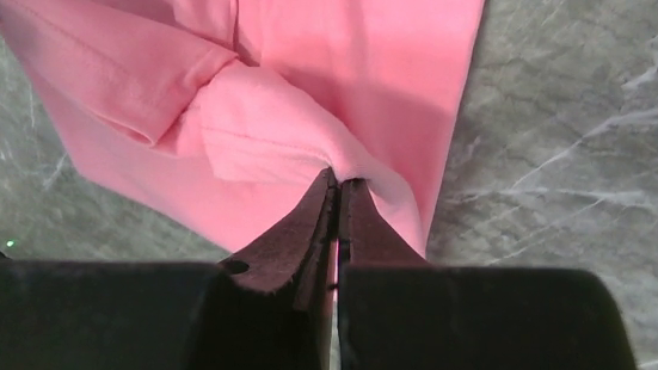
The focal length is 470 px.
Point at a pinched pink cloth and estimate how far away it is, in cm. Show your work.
Position in the image: (270, 25)
Edges: (10, 45), (472, 45)
Apparent size = 472 - 10 = 462 px
Physical size ≈ 20.2 cm
Depth = focal length · physical size / apparent size = 470 · 20.2 / 462 = 20.5 cm
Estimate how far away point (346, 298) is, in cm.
3.2
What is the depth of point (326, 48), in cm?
20.7
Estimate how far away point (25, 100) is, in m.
0.33
